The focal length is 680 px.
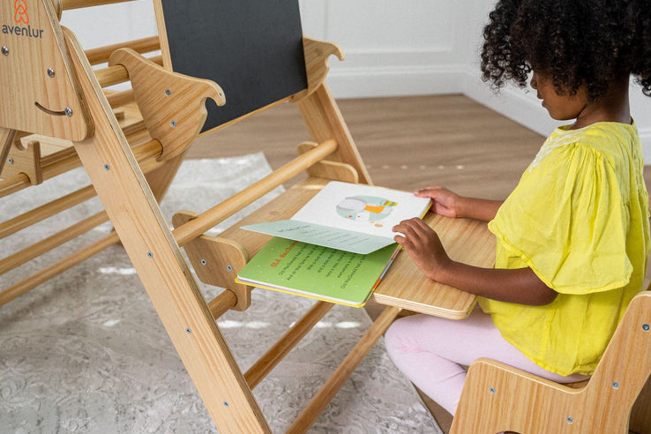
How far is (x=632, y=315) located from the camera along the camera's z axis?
0.88m

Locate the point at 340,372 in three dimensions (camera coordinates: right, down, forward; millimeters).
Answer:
(32, 315, 1389)

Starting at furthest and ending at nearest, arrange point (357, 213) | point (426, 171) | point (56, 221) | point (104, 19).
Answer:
point (104, 19), point (426, 171), point (56, 221), point (357, 213)

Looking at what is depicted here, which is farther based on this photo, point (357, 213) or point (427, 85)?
point (427, 85)

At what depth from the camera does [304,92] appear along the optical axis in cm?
142

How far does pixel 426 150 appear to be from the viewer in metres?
2.93

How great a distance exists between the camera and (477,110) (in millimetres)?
3586

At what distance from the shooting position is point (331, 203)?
49.9 inches

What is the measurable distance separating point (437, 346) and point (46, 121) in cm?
74

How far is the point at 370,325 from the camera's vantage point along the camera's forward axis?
170cm

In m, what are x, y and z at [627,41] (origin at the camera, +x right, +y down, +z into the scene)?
(0.42, -0.25, 0.93)

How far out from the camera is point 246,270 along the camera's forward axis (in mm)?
1030

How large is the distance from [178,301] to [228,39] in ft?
1.51

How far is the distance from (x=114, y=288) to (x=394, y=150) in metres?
1.45

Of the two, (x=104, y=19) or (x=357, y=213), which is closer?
(x=357, y=213)

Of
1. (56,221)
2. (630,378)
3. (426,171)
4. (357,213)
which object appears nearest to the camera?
(630,378)

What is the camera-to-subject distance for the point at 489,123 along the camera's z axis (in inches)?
132

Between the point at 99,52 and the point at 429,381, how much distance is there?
33.5 inches

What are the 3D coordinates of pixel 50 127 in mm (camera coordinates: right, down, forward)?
(-426, -140, 1078)

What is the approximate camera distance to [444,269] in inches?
39.7

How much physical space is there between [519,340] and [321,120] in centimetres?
66

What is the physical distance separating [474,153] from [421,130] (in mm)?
389
